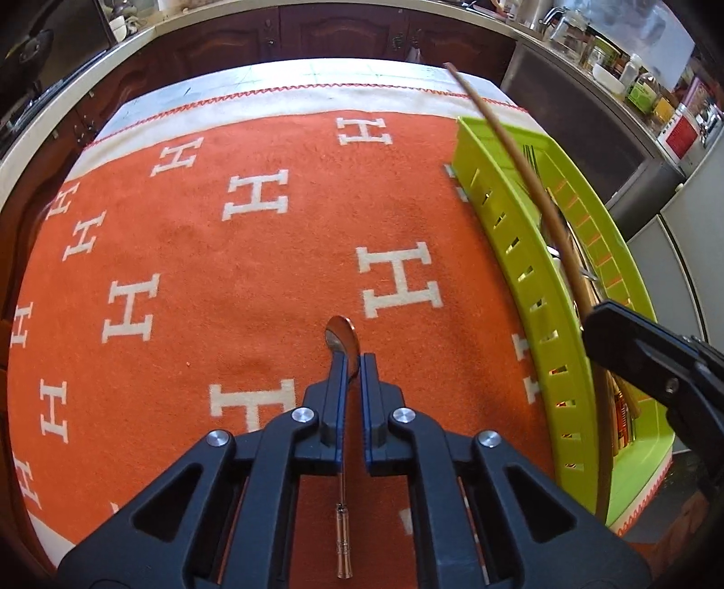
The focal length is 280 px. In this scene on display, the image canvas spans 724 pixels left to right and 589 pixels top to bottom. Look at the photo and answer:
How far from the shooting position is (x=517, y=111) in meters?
0.311

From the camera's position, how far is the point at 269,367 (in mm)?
132

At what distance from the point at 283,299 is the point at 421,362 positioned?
0.082 m

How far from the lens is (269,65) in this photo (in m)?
0.310

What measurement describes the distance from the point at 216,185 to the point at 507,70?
1030 millimetres

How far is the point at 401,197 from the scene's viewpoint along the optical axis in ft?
0.625

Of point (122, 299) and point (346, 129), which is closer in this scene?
point (122, 299)

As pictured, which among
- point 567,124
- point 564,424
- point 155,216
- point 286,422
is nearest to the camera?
point 286,422

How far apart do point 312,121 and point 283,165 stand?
0.071 meters

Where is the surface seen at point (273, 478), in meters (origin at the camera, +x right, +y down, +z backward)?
(-0.020, 0.047, -0.054)

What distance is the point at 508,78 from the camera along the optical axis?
65.1 cm

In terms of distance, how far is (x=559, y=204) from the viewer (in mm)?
203

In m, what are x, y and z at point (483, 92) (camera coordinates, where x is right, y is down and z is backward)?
(0.206, -0.308, -0.330)

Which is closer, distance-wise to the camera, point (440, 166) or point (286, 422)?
point (286, 422)

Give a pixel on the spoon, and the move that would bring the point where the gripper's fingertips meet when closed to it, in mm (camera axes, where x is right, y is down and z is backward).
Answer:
(343, 342), offset (-5, -7, -3)

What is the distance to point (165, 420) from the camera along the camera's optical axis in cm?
11.2

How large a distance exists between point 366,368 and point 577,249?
0.209 metres

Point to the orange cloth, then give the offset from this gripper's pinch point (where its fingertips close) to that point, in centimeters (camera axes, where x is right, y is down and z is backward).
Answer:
[226, 272], offset (-7.6, -4.2, -2.3)

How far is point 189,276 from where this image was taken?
0.492 feet
